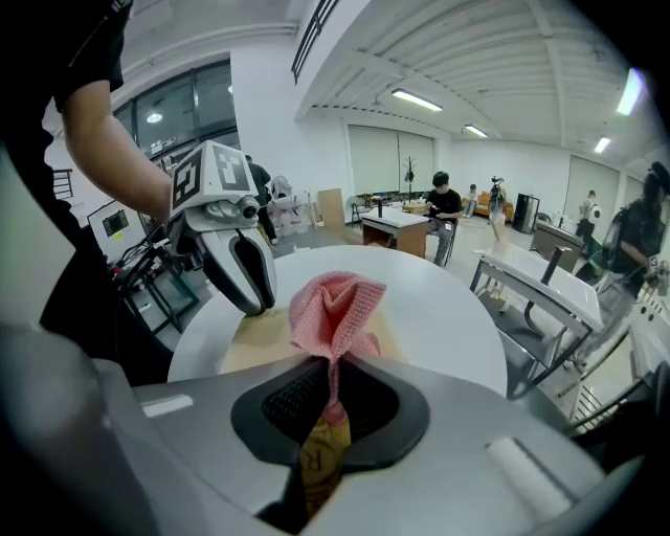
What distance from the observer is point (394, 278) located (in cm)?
29.3

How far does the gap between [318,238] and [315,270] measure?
2.754 meters

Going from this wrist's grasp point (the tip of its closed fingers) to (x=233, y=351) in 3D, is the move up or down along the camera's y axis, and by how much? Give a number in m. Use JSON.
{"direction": "down", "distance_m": 0.024}

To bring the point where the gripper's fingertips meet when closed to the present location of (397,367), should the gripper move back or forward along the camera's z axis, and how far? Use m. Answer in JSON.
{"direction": "back", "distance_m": 0.029}

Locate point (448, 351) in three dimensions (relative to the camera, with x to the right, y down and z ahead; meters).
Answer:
(0.136, 0.094, 0.152)

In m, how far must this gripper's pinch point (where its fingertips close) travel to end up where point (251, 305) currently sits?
0.094

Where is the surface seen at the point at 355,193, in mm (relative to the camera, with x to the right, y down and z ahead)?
(588, -2131, 3978)

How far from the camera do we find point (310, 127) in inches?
109.61

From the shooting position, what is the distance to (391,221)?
137.2 cm

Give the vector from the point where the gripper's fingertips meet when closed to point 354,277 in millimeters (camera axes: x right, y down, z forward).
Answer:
(21, -49, 0)

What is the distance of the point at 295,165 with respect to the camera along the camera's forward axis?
3.071m

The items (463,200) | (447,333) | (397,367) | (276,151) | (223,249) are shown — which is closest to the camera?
(397,367)

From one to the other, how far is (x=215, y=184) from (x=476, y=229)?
16.163 ft

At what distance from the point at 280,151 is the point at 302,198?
119.2cm

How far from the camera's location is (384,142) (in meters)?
3.596

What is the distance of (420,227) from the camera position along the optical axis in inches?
55.39

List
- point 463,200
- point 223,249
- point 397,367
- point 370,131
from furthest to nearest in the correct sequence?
1. point 463,200
2. point 370,131
3. point 223,249
4. point 397,367

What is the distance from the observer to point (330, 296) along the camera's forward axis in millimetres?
108

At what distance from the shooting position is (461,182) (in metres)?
4.181

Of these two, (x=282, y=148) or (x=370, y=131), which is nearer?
(x=282, y=148)

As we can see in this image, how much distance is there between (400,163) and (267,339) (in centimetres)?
554.1

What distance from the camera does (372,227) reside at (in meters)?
1.808

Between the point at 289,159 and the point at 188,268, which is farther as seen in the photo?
the point at 289,159

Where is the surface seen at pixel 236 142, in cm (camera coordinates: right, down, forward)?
(-211.8, -281.5, 254.1)

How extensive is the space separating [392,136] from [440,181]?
3.302 metres

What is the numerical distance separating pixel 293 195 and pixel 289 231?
0.767m
